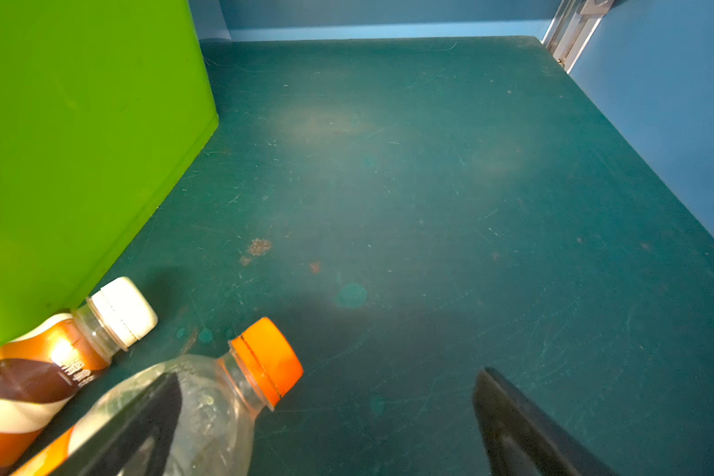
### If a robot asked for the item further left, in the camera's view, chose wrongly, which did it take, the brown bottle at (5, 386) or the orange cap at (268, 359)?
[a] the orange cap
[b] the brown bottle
[a]

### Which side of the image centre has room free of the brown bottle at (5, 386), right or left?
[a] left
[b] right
[b]

